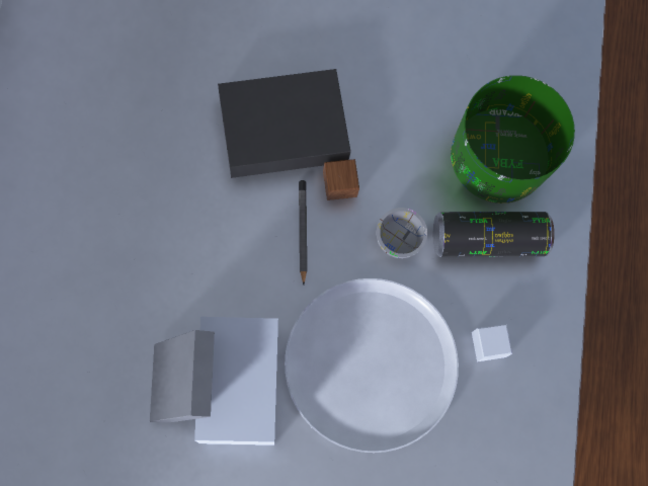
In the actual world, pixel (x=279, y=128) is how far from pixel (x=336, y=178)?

3.6 inches

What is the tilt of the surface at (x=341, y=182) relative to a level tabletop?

0°

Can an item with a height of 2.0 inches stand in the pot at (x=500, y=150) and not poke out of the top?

yes

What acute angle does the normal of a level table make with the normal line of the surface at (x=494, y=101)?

88°

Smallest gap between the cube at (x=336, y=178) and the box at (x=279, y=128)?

0.3 inches

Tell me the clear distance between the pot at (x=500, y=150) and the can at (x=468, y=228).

0.7 inches

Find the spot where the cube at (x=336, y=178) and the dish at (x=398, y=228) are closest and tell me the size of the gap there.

1.6 inches

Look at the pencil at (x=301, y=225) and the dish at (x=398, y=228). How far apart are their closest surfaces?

3.2 inches

